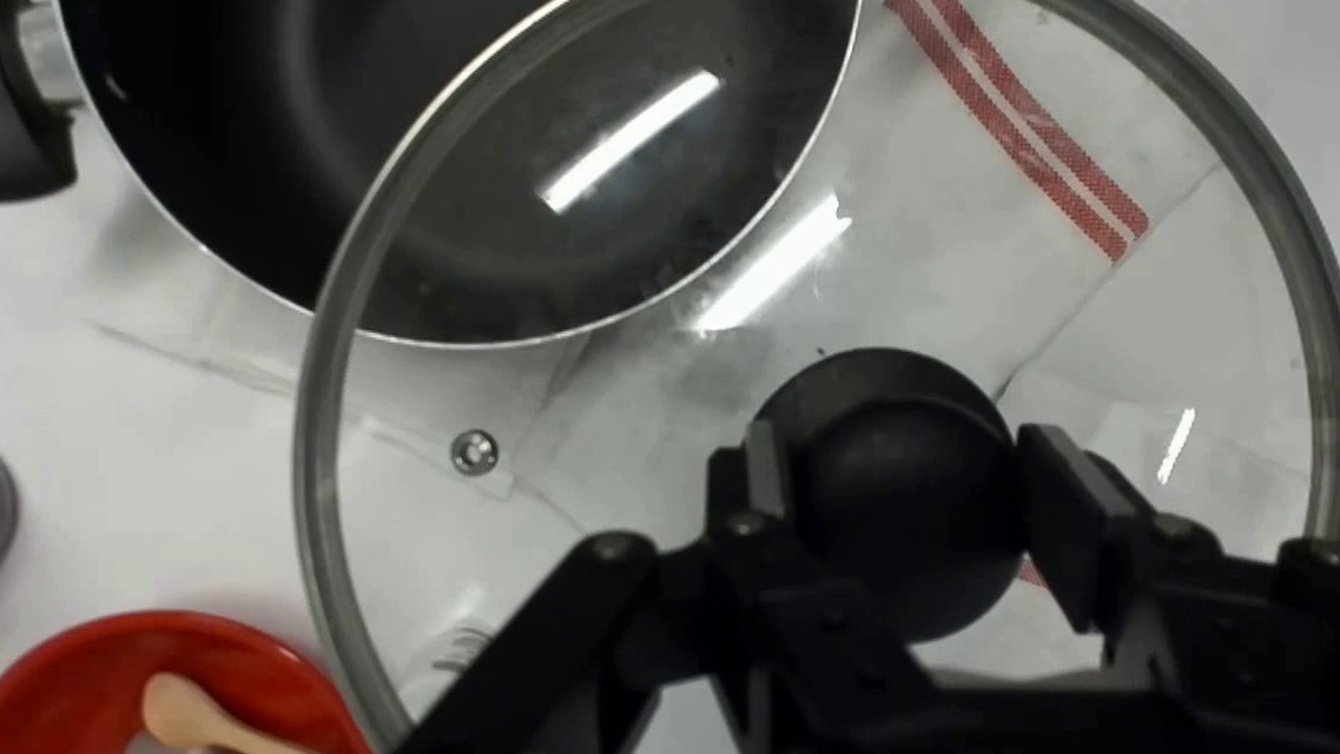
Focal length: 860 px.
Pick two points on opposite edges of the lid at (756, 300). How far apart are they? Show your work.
Real size ≈ 24.5 cm
Edges: (300, 400), (1299, 183)
Size in pixels = √((1299 - 300)² + (400 - 183)²) = 1022 px
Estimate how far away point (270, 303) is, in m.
0.382
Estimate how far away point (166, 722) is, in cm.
37.4
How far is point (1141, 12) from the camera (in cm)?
21.0
